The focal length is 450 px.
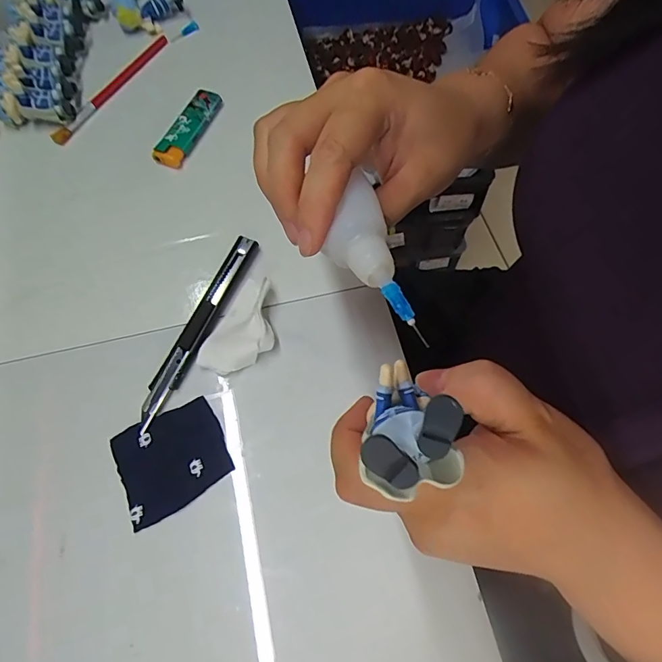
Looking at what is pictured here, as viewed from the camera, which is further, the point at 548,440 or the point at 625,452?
the point at 625,452

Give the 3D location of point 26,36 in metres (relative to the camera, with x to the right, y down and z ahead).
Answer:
(-0.256, -0.248, 0.375)

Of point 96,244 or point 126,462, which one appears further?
point 96,244

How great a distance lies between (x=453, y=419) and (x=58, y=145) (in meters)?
0.390

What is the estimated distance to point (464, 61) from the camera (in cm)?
102.0

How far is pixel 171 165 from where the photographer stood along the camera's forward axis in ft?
1.157

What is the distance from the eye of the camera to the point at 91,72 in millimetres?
404

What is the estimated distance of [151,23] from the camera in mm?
412

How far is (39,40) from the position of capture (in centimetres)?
38.0

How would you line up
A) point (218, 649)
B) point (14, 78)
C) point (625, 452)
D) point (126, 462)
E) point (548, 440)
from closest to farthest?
point (548, 440), point (625, 452), point (126, 462), point (218, 649), point (14, 78)

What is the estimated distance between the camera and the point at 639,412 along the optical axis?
0.167 meters

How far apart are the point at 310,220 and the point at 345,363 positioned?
13.0cm

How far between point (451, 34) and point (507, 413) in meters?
1.135

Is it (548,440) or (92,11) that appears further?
(92,11)

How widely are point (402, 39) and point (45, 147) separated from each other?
922 mm

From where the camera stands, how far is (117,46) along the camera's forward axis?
416 mm

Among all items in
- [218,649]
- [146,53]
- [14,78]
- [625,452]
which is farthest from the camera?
[146,53]

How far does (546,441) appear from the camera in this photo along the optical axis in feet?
0.488

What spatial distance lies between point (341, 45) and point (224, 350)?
101.2 cm

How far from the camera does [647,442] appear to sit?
0.536 ft

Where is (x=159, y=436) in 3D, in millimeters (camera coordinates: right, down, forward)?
(-103, 64, 269)

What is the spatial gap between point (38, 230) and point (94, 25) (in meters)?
0.233

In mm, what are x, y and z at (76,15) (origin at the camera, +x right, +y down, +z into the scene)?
(-227, -282, 398)
